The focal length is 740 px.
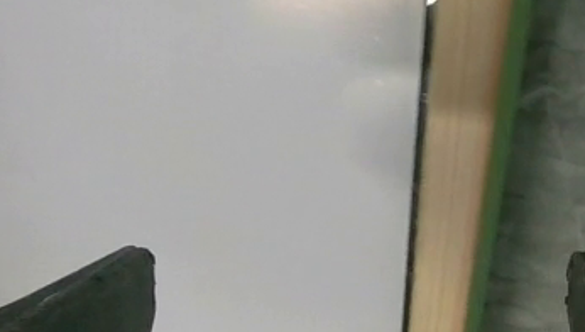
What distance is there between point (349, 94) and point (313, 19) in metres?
0.022

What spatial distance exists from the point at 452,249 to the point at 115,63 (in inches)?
5.15

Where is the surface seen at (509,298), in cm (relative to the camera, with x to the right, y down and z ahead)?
(6.4, 3.9, 21.0)

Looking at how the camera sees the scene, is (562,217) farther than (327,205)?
No

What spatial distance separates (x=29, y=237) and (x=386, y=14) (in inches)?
8.64

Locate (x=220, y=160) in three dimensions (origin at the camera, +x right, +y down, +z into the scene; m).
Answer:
(-0.023, -0.002, 0.245)

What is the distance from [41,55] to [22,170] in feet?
0.213

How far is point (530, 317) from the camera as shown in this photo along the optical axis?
0.209m

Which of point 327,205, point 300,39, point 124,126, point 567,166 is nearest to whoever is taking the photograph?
point 567,166

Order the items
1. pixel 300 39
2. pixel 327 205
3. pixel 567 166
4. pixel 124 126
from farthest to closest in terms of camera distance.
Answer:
pixel 124 126 → pixel 327 205 → pixel 300 39 → pixel 567 166

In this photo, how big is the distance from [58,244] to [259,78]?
0.155 m

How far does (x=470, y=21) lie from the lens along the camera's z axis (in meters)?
0.146

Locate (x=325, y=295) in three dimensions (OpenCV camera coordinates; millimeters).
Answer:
(12, 44, 253)

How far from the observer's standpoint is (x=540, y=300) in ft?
0.670

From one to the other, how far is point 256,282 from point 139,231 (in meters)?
0.053

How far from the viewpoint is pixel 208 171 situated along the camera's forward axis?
0.828 feet

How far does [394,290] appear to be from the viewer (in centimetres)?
23.3

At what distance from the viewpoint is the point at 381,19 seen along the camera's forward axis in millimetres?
185

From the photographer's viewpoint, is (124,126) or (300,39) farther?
(124,126)

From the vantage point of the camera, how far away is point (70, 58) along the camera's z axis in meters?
0.260

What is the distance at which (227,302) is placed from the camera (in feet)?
0.937

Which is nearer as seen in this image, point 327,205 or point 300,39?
point 300,39

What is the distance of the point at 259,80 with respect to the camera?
218 mm
